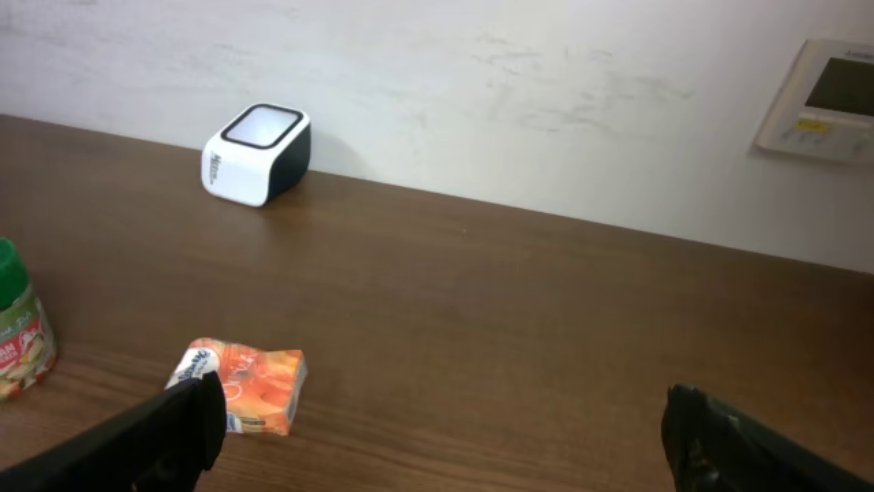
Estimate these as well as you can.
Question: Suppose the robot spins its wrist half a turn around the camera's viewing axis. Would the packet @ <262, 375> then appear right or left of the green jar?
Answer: left

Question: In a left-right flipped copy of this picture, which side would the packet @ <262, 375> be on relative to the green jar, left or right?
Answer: left

